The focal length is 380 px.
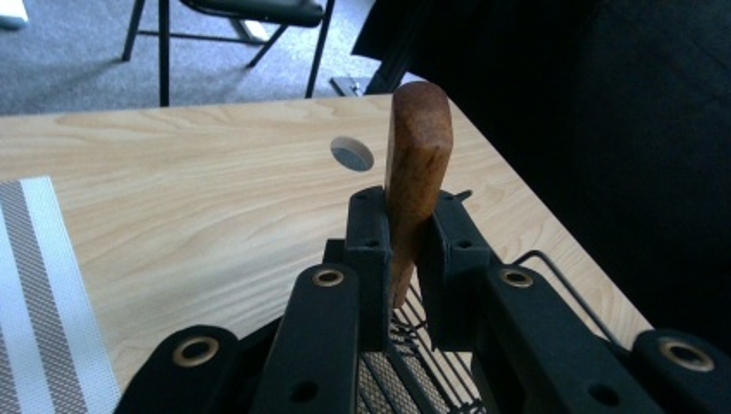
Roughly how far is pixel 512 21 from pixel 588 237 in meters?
0.768

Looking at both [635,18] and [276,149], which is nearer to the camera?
[276,149]

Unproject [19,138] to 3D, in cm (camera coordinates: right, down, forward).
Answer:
(-23.3, -4.6, 25.1)

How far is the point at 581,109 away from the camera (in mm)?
1159

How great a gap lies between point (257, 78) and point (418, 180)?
1.426 metres

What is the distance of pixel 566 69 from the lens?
117.8 cm

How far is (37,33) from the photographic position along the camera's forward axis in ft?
3.504

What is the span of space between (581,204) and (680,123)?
1.077ft

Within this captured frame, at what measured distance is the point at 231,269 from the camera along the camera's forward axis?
0.262 meters

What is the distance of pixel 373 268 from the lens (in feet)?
0.258

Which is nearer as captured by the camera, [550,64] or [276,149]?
[276,149]

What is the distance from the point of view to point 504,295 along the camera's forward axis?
0.067m

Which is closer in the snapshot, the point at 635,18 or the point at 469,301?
the point at 469,301

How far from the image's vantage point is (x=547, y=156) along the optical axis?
1250 millimetres

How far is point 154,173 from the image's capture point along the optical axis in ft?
0.921

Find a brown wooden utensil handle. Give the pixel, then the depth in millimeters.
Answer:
(416, 164), 80 millimeters

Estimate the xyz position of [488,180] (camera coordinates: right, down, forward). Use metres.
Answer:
(0.159, -0.035, 0.482)

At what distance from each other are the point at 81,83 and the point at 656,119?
159.3 centimetres
